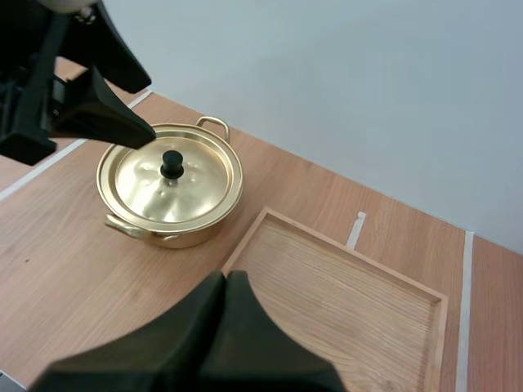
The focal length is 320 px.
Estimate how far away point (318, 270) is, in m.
0.404
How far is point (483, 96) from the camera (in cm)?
35.6
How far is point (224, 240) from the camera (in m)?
0.423
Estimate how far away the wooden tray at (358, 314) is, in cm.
34.8
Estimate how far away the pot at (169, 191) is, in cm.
37.0
